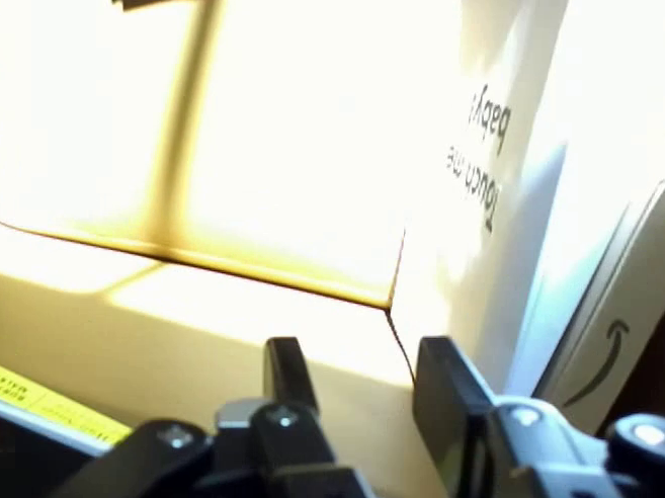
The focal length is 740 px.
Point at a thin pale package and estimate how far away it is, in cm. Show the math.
Location: (651, 284)
Opposite edges: (594, 277), (663, 316)
Size in the image = √((663 − 594)² + (316 − 277)²) = 79 px
Physical size ≈ 3.2 cm
Depth = focal length × physical size / size in the image = 740 × 3.2 / 79 = 30.0 cm
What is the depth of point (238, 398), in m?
0.43
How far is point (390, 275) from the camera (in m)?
0.58
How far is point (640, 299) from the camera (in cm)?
30.9
